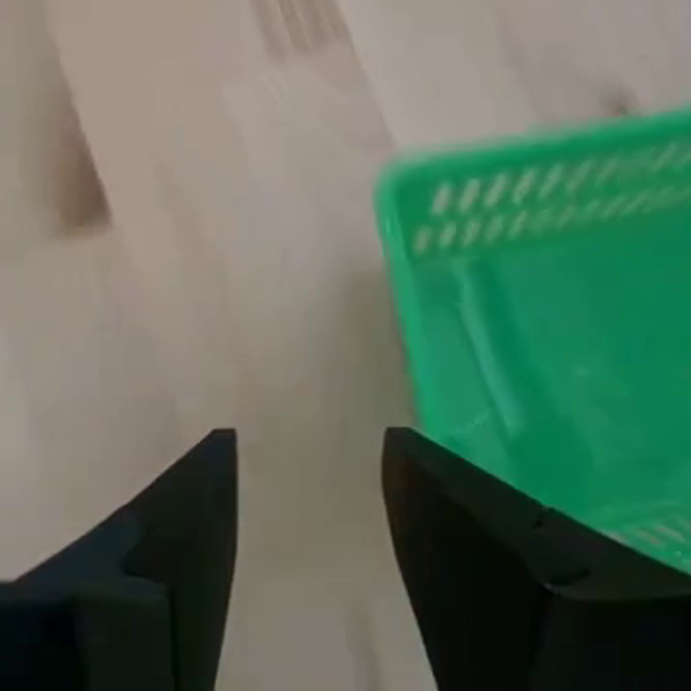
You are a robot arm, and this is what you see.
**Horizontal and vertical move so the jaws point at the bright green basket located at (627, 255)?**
108 mm right and 13 mm up.

